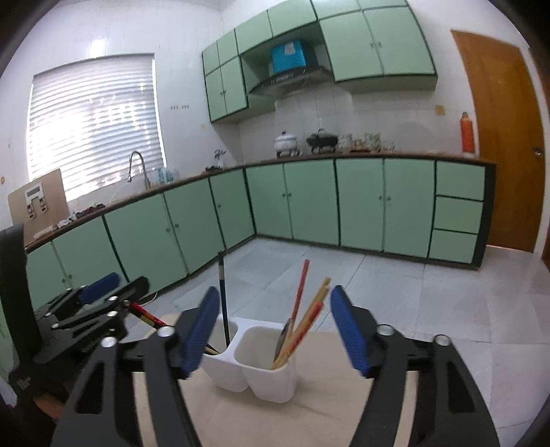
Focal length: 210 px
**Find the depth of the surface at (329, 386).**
0.264 m

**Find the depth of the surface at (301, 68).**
1.292 m

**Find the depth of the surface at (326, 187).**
1.559 m

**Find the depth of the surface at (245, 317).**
1.140 m

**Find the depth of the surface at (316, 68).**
1.237 m

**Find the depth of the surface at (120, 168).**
1.478 m

